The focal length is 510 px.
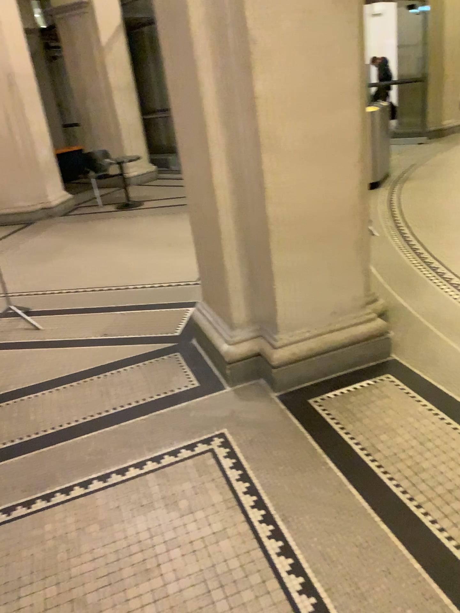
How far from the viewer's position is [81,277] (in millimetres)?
4824

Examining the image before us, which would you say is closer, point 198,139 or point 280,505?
point 280,505

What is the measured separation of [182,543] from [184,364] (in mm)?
1332

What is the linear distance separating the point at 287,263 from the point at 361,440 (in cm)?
91

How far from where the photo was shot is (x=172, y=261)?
5.00 metres

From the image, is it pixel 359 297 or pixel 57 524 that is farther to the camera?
pixel 359 297

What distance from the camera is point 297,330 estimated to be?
106 inches

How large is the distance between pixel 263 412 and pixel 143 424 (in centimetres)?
61

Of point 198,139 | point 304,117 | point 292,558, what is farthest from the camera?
point 198,139

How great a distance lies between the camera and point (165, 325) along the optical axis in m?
3.65

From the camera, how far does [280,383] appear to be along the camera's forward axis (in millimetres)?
2682

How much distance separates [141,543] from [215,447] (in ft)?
1.84

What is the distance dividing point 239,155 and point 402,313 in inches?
61.9

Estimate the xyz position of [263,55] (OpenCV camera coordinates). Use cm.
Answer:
(15, -104, 216)

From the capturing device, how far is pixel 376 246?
457cm

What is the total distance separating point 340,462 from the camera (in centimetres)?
213

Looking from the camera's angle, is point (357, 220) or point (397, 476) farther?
point (357, 220)

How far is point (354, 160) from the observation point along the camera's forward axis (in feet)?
8.09

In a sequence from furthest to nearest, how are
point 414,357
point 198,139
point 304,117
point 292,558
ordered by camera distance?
point 414,357 → point 198,139 → point 304,117 → point 292,558

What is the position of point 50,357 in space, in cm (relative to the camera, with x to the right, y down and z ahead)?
(-120, 38, 342)

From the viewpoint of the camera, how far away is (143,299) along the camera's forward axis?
4195mm

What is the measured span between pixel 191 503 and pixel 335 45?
2.04 metres

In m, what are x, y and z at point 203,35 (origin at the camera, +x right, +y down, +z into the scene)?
(-0.11, -1.19, 2.30)
